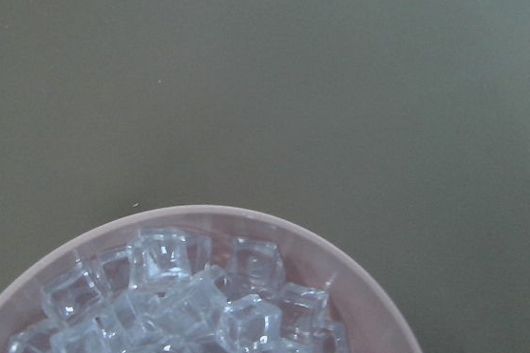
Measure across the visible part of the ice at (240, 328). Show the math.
Physical size ≈ 3.1 cm
Opposite edges: (218, 342), (276, 307)
Apparent size = √((276 - 218)² + (342 - 307)²) = 68 px
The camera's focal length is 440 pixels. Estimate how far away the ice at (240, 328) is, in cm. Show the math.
Distance from the camera = focal length · physical size / apparent size = 440 · 3.1 / 68 = 20.1 cm
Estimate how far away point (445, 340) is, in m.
0.287
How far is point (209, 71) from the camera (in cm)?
29.1
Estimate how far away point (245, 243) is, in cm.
20.5
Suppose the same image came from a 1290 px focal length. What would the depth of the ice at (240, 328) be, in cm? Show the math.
Distance from the camera = focal length · physical size / apparent size = 1290 · 3.1 / 68 = 58.8 cm
